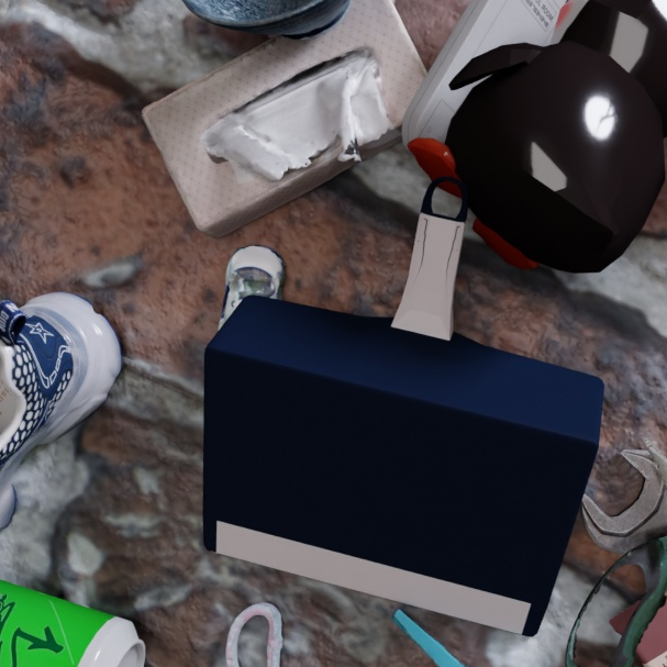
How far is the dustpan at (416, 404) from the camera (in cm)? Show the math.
Edge pixels: (444, 178), (444, 615)
Real size ≈ 27.3 cm
Size in pixels = 615 - 178 = 437 px
Focal length ≈ 1010 px
Depth = focal length × real size / size in pixels = 1010 × 27.3 / 437 = 63.1 cm
